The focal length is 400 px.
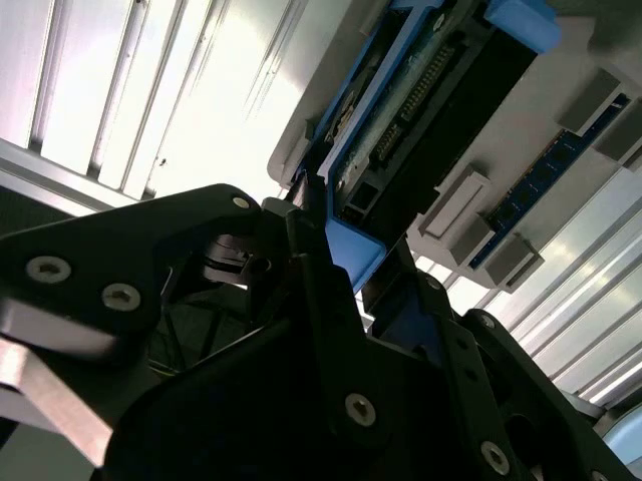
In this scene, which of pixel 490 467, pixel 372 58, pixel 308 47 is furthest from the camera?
pixel 308 47

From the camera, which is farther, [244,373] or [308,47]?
[308,47]

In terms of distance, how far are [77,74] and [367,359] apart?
0.27 meters

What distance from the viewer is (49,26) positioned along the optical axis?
234 mm

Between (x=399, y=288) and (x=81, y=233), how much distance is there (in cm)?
8.7

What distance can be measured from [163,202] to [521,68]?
9.2 centimetres

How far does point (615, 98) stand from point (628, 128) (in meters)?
0.03

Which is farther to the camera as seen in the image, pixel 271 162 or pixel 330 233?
pixel 271 162

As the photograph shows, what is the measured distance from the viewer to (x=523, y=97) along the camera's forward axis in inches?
9.62

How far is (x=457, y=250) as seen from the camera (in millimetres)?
289

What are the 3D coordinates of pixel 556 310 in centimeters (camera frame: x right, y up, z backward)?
(20.4, -6.2, -34.0)

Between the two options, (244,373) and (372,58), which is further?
(372,58)

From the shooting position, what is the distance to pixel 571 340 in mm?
357

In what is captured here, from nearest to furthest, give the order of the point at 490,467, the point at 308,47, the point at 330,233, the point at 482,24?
the point at 490,467 → the point at 482,24 → the point at 330,233 → the point at 308,47

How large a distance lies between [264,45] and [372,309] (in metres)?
0.18

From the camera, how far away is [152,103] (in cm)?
25.7

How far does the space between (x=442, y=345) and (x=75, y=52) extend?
0.27m

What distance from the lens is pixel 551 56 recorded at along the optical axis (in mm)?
233

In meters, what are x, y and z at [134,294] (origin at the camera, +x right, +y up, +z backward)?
(-0.031, -0.009, -0.067)

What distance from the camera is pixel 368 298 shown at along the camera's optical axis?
0.442 feet

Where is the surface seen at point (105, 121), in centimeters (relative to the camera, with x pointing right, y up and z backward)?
(-14.2, 7.8, -26.3)

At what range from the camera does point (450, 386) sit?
0.260ft

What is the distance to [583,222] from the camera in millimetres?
298
